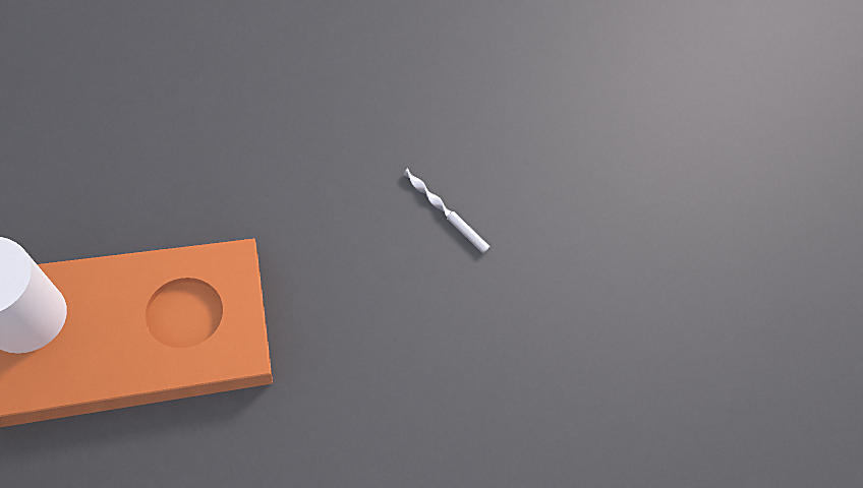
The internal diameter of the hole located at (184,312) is 30mm.
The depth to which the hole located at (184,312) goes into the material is 5mm.
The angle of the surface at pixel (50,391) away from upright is 90°.
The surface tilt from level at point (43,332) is 90°.
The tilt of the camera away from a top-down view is 27°.
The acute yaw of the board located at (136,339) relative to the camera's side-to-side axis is 12°.
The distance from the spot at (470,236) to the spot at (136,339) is 149mm.
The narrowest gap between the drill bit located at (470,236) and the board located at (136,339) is 78mm.
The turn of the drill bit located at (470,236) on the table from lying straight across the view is 46°.
